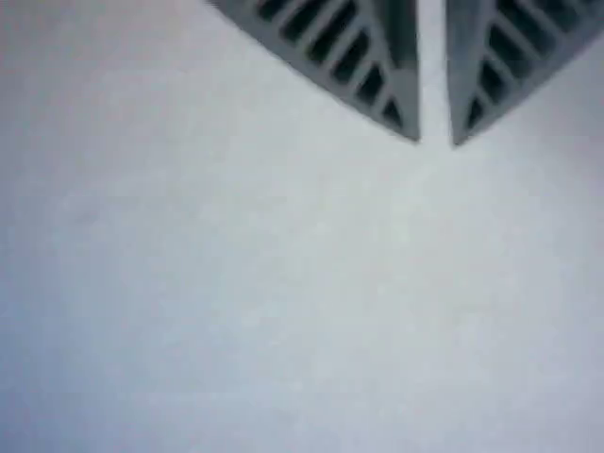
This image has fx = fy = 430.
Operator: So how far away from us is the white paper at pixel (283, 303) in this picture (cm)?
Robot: 17.2 centimetres
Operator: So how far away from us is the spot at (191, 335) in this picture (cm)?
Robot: 16.7 centimetres
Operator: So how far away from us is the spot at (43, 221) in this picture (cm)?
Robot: 18.8 centimetres
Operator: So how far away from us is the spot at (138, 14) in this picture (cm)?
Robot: 24.3 centimetres
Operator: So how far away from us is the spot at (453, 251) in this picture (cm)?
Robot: 18.1 centimetres
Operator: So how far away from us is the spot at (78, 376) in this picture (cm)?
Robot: 16.0 centimetres
